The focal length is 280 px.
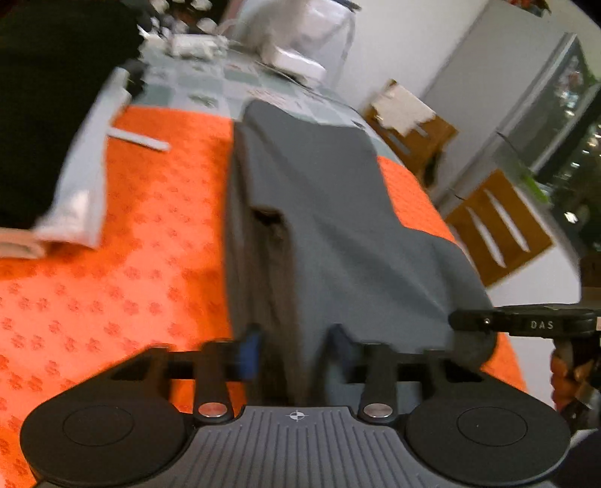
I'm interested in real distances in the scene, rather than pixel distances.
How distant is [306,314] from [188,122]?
327 mm

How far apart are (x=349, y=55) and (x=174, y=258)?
118.3cm

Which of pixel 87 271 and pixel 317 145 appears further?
pixel 317 145

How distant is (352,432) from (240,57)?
916 mm

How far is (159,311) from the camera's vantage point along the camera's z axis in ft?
0.590

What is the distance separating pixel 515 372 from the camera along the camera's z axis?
1.035ft

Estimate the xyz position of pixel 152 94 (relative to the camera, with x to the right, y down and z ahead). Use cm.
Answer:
(-23.4, -27.3, 35.8)

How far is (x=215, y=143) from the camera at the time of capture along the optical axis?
0.330 meters

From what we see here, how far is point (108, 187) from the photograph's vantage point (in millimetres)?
220

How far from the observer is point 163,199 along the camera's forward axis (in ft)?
0.791

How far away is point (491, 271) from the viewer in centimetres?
84.9

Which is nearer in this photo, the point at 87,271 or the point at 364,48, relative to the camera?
the point at 87,271

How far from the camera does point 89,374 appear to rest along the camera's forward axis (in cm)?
13.1

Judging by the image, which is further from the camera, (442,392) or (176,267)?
(176,267)

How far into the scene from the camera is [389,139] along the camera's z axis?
43.45 inches

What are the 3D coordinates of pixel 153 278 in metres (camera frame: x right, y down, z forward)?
(-0.107, 0.013, 0.193)

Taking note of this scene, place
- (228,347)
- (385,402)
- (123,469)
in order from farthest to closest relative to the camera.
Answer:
(228,347), (385,402), (123,469)

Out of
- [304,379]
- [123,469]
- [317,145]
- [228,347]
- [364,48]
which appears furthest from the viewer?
[364,48]

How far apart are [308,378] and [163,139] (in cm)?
31.0

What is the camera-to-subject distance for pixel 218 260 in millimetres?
228

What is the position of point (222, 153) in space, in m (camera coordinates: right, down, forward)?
(-0.090, -0.132, 0.323)

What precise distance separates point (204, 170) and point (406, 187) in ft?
1.257

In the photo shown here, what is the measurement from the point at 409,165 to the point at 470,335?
92.2cm
